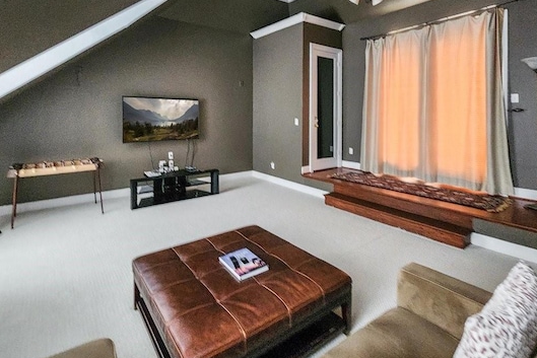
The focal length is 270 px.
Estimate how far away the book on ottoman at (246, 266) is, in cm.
167.9
